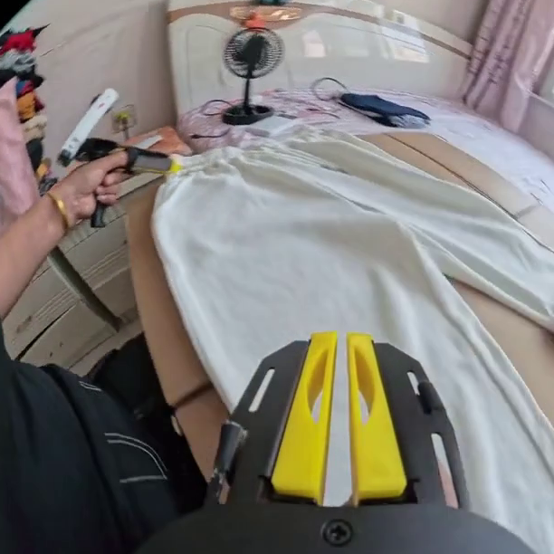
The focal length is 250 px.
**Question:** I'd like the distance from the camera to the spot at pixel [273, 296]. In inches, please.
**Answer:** About 13.0 in.

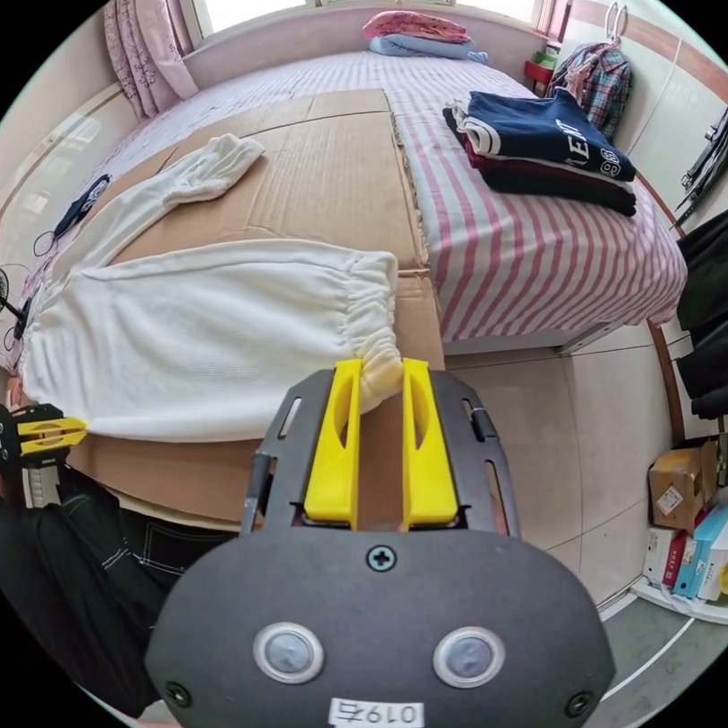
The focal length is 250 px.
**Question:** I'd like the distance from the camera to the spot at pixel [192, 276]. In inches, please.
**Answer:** About 10.6 in.

